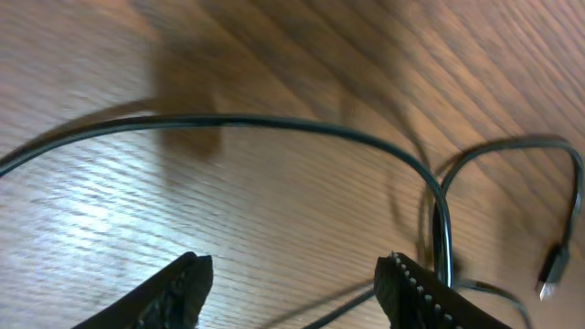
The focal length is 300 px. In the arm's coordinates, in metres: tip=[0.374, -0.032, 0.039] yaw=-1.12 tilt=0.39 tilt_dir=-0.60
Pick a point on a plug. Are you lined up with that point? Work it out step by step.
Plug: pixel (558, 259)
Spot straight below the gripper: (257, 210)
Offset right in the picture ≈ 0.232 m
Offset up in the picture ≈ -0.071 m
Picture right, in the arm's axes = (cos(yaw), sin(yaw)) = (cos(-1.12), sin(-1.12)) = (0.436, -0.900)
Picture up, in the arm's axes = (-sin(yaw), cos(yaw)) = (0.900, 0.436)
Move = offset right · picture right + offset up · picture up = 0.232 · (0.436, -0.900) + (-0.071) · (0.900, 0.436) = (0.037, -0.240) m
Target = tip + move = (0.374, -0.032) + (0.037, -0.240) = (0.411, -0.272) m
Distance to move = √(0.037² + (-0.240)²) = 0.243 m
Lined up (within 0.02 m)? 0.243 ≥ 0.02, so no
